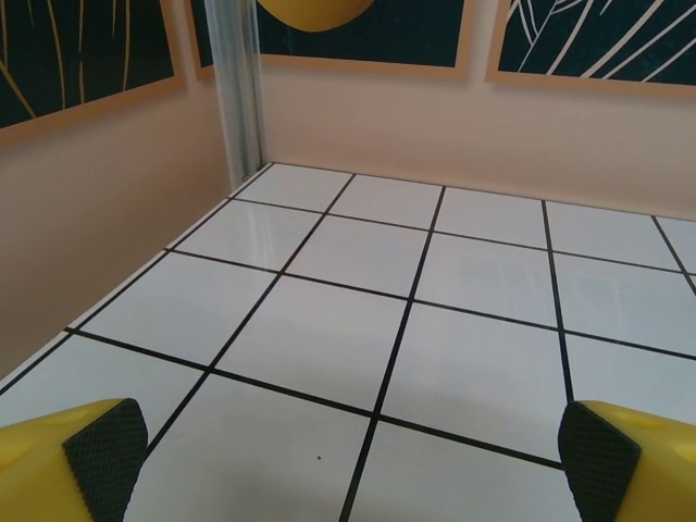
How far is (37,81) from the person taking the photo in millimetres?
283

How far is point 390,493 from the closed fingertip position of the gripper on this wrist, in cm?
12.2

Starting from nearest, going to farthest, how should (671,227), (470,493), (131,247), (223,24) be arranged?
1. (470,493)
2. (131,247)
3. (671,227)
4. (223,24)

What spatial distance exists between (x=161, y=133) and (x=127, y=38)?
0.256 ft

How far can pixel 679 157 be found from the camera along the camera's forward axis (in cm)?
40.4

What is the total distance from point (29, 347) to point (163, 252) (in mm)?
112

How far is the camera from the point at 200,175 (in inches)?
17.59

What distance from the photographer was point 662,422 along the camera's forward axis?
0.08 meters

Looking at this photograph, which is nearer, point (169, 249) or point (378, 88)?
point (169, 249)

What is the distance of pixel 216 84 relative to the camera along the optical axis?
0.45 meters

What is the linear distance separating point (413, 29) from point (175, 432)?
0.41 m

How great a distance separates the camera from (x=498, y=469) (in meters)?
0.20

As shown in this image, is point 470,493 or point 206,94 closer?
point 470,493

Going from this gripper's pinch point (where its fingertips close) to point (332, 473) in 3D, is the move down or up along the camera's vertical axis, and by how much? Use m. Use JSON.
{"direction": "down", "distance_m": 0.064}

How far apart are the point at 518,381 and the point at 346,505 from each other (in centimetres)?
12.1

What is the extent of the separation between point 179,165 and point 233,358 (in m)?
0.24

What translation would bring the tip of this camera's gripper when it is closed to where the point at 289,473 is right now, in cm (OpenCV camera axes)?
(-2.8, 6.4, 10.6)

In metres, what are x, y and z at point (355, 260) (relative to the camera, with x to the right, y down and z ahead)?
(0.007, -0.002, 0.345)

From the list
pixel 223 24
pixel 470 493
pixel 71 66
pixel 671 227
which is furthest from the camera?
pixel 223 24

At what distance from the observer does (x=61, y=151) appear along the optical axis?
11.86 inches

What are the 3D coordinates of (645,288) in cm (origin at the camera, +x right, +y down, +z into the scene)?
(22.2, 1.9, 31.6)

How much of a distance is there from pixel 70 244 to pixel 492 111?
0.40 meters

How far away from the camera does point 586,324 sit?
285 millimetres

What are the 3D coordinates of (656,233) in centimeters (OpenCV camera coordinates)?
(28.0, -2.7, 38.4)

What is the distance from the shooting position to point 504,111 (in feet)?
1.42

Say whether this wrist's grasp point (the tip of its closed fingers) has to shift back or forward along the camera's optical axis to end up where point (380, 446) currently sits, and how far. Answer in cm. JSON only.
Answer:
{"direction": "forward", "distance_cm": 11.8}

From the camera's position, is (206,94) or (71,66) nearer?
(71,66)
